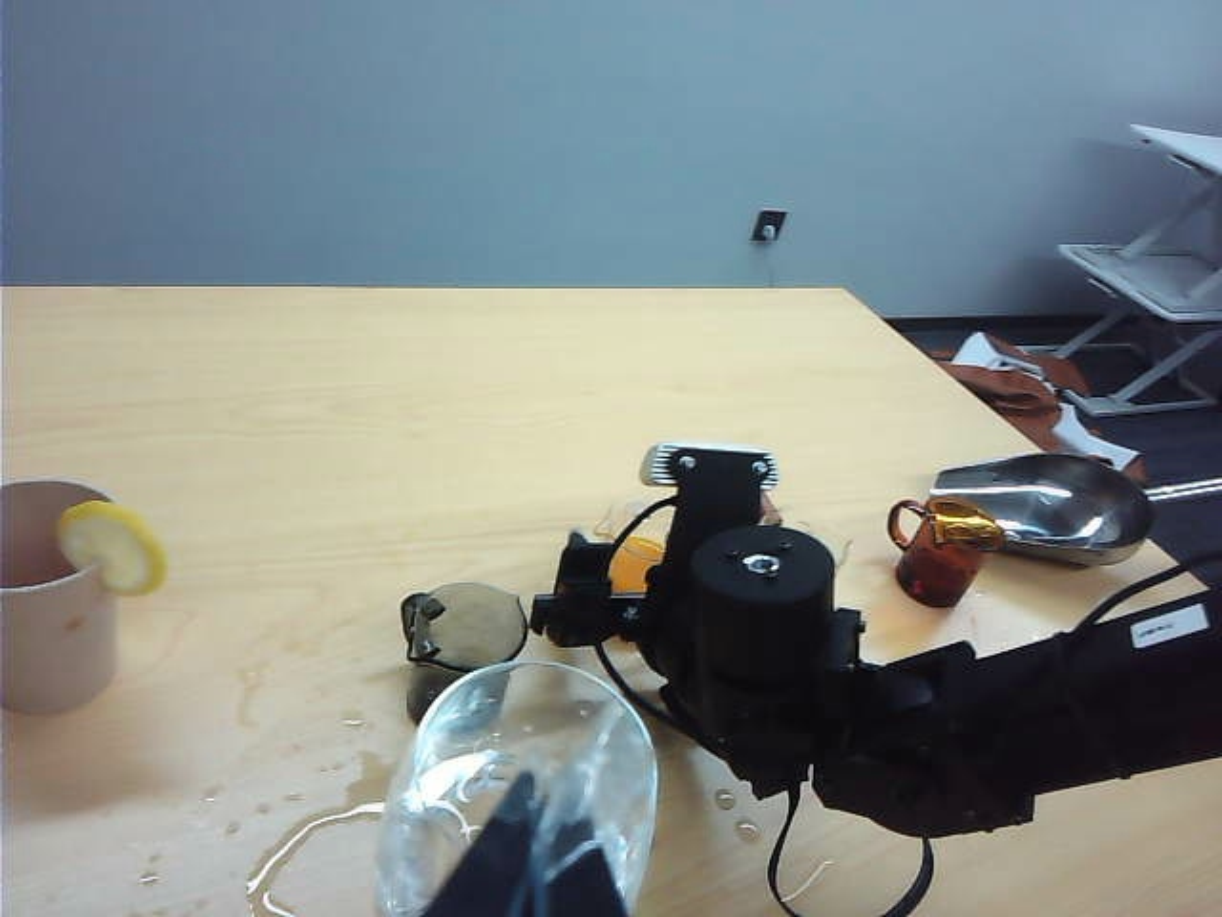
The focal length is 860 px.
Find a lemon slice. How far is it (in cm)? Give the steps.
Position in the image: (104, 533)
Endpoints: (72, 507), (153, 588)
Size in the image = √((153 − 72)² + (588 − 507)²) = 115 px
Real size ≈ 4.7 cm
Depth = focal length × real size / size in the image = 860 × 4.7 / 115 = 35.1 cm
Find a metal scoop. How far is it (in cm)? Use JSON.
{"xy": [1062, 507], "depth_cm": 73.2}
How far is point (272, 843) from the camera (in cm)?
38.9
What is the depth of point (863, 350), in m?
0.950
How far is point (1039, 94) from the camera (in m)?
2.490
